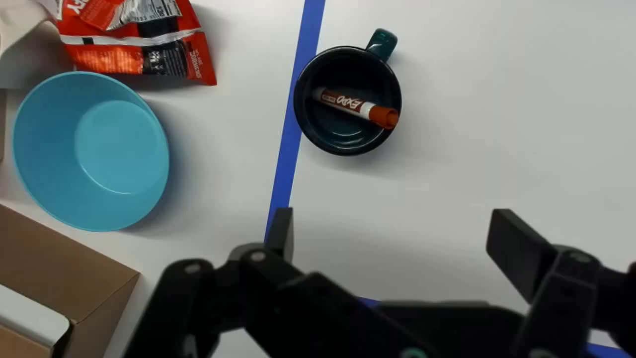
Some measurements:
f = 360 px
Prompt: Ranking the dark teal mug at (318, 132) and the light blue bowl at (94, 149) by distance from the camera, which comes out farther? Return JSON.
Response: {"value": "light blue bowl"}

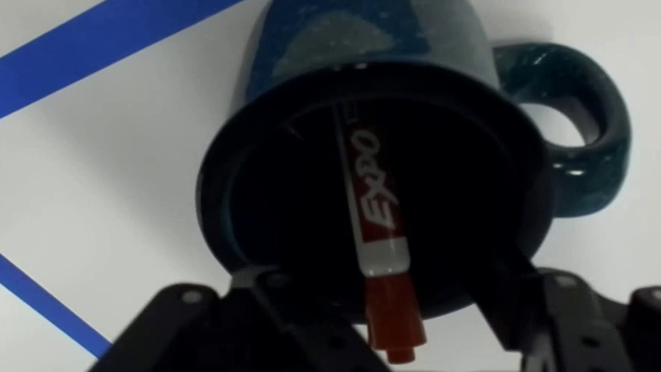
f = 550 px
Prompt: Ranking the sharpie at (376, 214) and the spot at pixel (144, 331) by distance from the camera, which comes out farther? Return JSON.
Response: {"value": "sharpie at (376, 214)"}

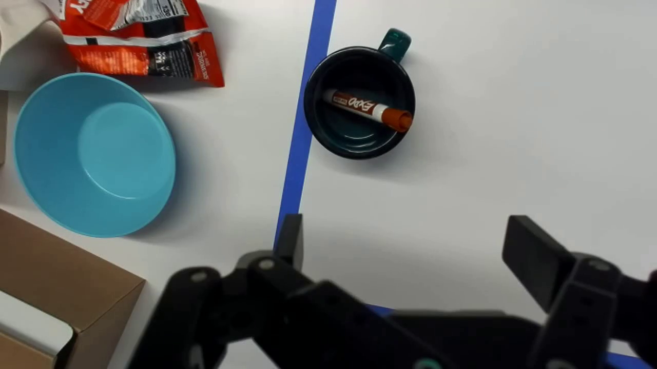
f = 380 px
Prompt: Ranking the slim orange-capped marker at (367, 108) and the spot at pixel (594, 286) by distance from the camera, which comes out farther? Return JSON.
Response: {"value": "slim orange-capped marker at (367, 108)"}

